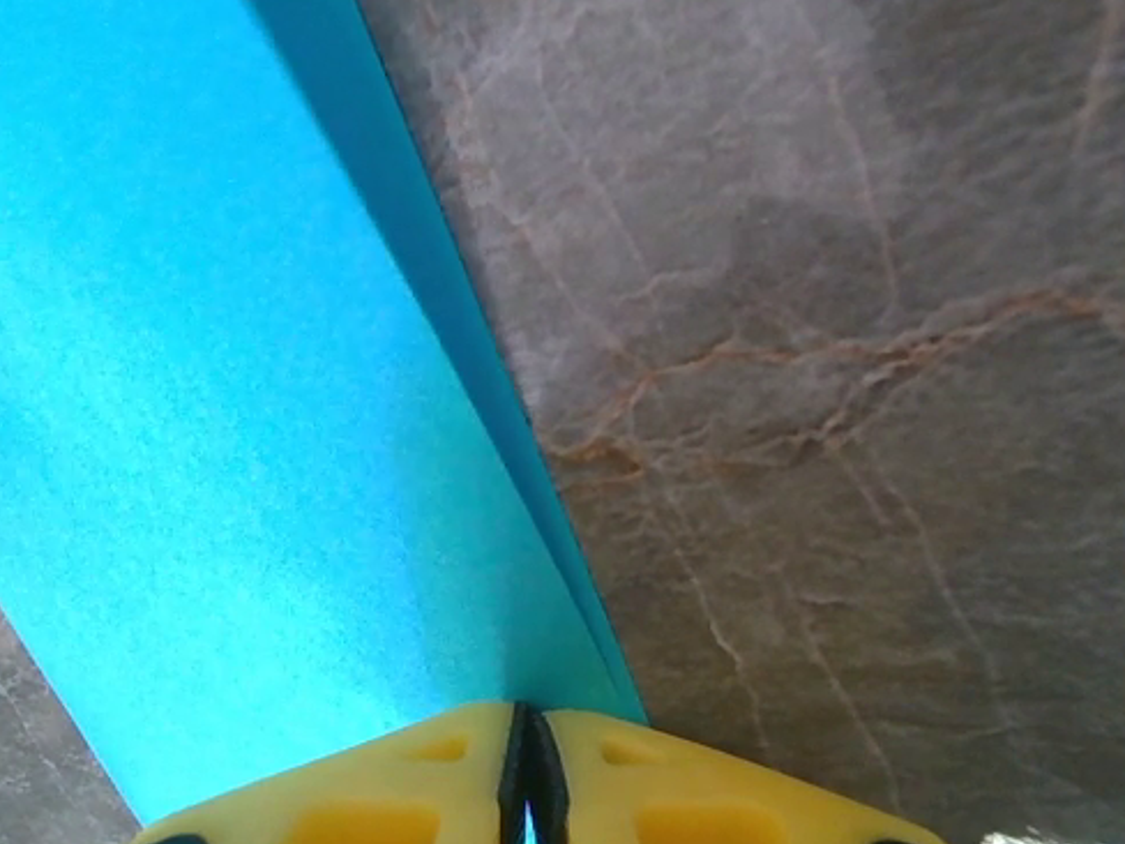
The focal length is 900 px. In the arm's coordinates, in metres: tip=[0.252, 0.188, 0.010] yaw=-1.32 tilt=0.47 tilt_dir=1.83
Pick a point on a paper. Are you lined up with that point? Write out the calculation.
Paper: pixel (141, 317)
Going straight down, the gripper lands at: (545, 739)
Gap right in the picture ≈ -0.043 m
Gap up in the picture ≈ 0.040 m
Picture right, in the arm's axes = (cos(yaw), sin(yaw)) = (cos(-1.32), sin(-1.32)) = (0.248, -0.969)
Picture up, in the arm's axes = (-sin(yaw), cos(yaw)) = (0.969, 0.248)
Move = gap right × picture right + gap up × picture up = -0.043 × (0.248, -0.969) + 0.040 × (0.969, 0.248) = (0.028, 0.052) m
Target = tip + move = (0.252, 0.188) + (0.028, 0.052) = (0.280, 0.240) m
Length of the move = √(0.028² + 0.052²) = 0.059 m
Lined up (within 0.02 m)? 0.059 ≥ 0.02, so no
